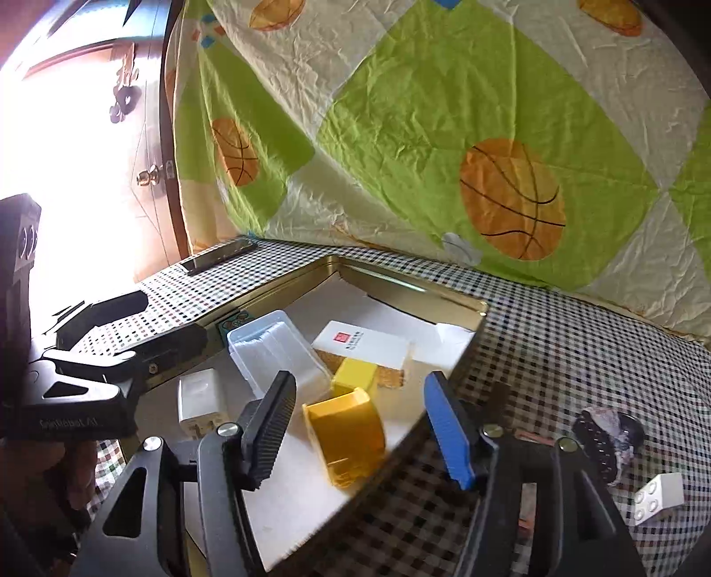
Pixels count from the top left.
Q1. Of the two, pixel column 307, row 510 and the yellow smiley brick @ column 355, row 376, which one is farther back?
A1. the yellow smiley brick @ column 355, row 376

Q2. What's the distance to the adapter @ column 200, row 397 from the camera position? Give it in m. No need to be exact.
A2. 0.17 m

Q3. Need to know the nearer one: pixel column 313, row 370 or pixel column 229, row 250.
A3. pixel column 313, row 370

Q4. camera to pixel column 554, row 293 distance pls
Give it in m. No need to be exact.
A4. 0.34 m

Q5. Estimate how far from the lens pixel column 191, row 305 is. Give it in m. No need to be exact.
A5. 0.33 m

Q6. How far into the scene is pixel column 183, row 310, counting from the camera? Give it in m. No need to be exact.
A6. 0.32 m

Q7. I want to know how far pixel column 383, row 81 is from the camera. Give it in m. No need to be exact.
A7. 0.28 m

